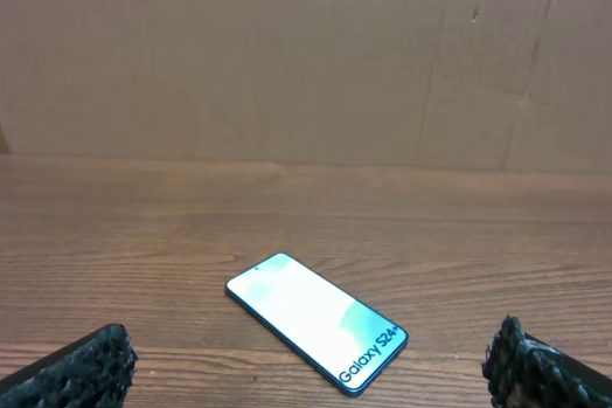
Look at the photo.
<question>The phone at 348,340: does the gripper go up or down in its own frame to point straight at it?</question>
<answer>down</answer>
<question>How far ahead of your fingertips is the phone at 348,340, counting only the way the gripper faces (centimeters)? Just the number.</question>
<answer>15.1</answer>
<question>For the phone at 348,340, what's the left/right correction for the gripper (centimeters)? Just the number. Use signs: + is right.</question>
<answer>2.5</answer>
